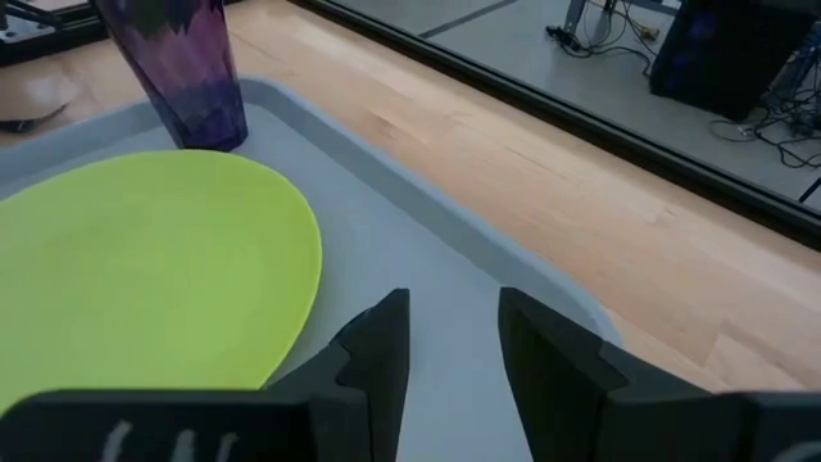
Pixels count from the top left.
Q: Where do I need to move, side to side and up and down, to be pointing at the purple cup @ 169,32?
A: left: 17.4 cm / up: 8.5 cm
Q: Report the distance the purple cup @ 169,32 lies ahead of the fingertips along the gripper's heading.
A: about 21.1 cm
